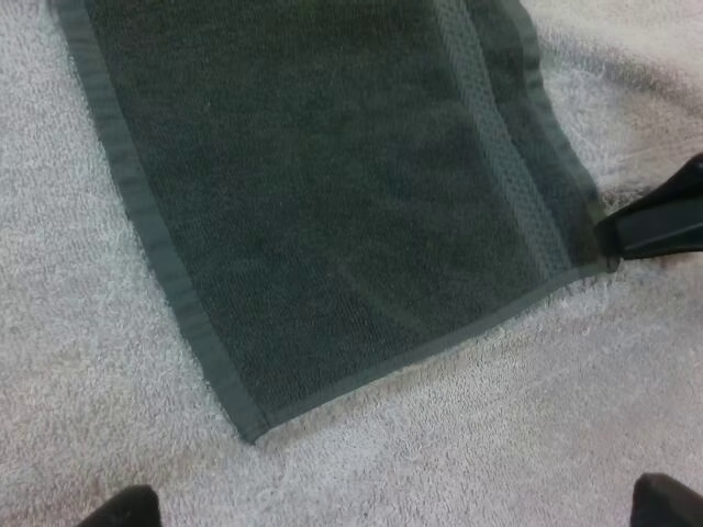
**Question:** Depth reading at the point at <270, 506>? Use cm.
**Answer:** about 30.3 centimetres

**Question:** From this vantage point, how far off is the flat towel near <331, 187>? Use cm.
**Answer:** about 33.5 centimetres

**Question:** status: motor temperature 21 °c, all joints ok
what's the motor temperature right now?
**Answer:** the motor temperature is 21 °c.

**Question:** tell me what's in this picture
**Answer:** a dark greenish towel is spread out on a pale, fuzzy terry-cloth surface, with a black gripper tip at one of its corners.

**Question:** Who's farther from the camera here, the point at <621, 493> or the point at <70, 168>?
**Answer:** the point at <621, 493>

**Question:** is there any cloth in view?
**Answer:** yes, there is

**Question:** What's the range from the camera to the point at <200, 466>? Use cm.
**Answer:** about 29.6 centimetres

